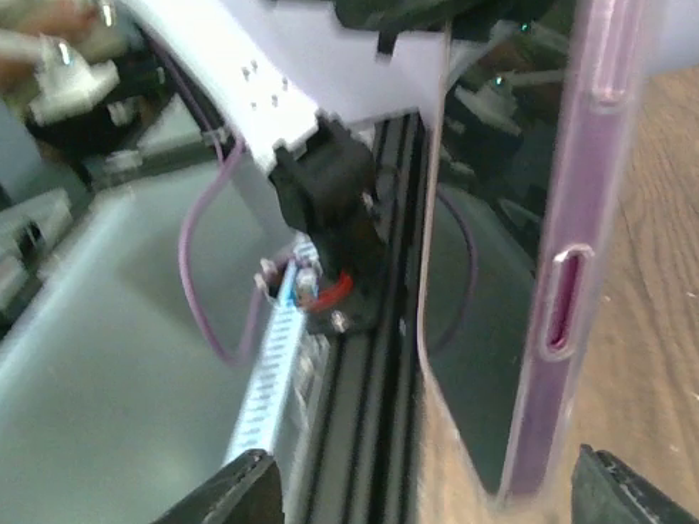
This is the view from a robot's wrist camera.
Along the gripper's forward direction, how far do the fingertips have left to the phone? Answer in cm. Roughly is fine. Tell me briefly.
2 centimetres ahead.
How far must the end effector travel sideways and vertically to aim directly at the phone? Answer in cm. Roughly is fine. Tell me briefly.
2 centimetres right and 5 centimetres up in the tool frame.
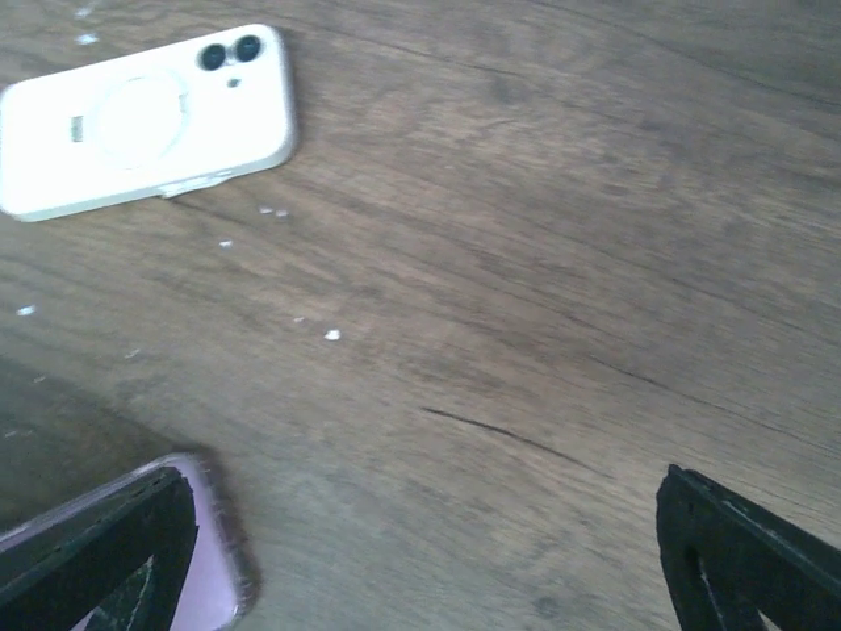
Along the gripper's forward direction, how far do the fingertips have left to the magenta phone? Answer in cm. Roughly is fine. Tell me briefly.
6 centimetres ahead.
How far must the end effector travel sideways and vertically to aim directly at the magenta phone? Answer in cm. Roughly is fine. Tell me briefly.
8 centimetres left and 11 centimetres down in the tool frame.
